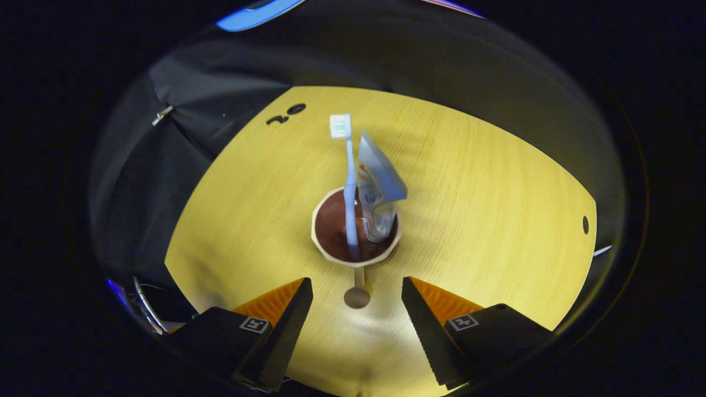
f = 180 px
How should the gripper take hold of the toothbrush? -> It should grasp the handle gently and lift it upward, keeping the jaws away from the bristles.
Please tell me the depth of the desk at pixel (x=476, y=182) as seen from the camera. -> 25.4 cm
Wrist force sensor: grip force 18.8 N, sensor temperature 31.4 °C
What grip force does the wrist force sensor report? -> The reported grip force is 18.8 N.
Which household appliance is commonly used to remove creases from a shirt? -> A clothes iron.
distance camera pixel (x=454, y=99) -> 29.0 cm
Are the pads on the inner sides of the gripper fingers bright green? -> No, they are orange.
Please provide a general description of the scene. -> A round container with a dark reddish-brown interior stands on a light wood-toned surface, holding upright items within it. Two gripper fingers with orange inner pads extend from the lower edge, and dark material surrounds much of the surface.
